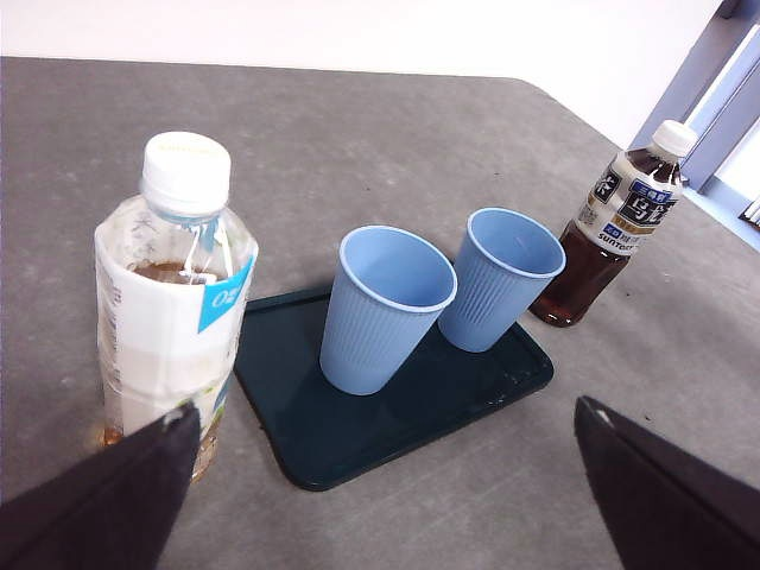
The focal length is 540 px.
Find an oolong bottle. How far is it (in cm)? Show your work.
Pixel: (618, 232)
Opposite edges: (541, 318), (686, 125)
Apparent size = sqrt((686 - 541)^2 + (318 - 125)^2) = 241 px
Actual size: about 21.4 cm
Depth = focal length * actual size / apparent size = 540 * 21.4 / 241 = 48.0 cm
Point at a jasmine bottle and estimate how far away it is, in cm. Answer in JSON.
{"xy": [172, 298], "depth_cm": 20.6}
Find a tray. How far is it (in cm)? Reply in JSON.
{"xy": [475, 380], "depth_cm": 45.3}
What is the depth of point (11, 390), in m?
0.33
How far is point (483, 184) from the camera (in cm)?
72.5
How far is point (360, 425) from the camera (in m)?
0.38
